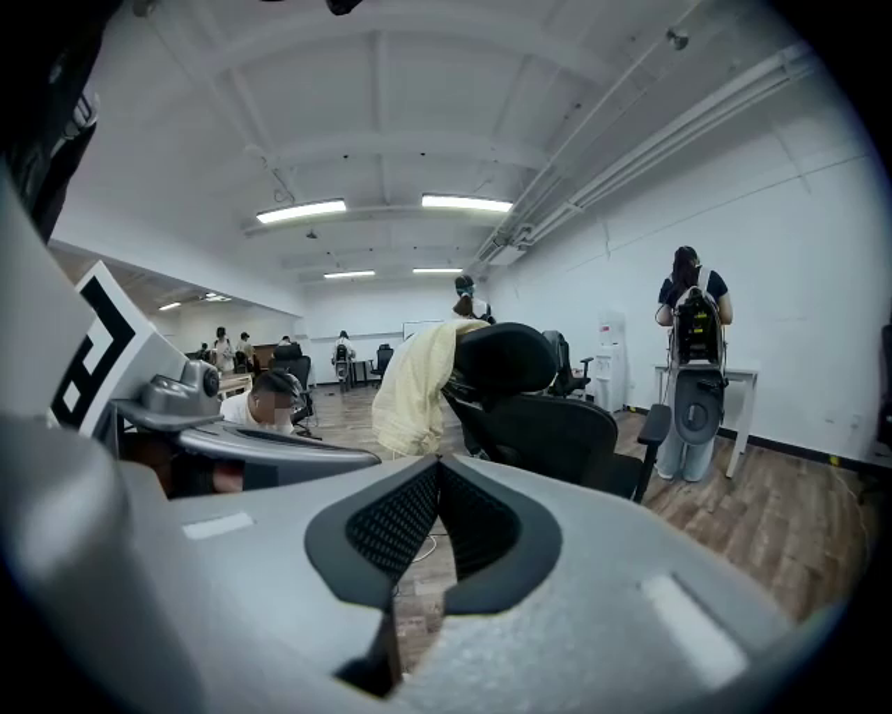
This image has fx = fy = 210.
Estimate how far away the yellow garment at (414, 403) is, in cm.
27.6
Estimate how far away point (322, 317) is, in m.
4.944
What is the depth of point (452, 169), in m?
2.475
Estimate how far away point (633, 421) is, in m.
1.793
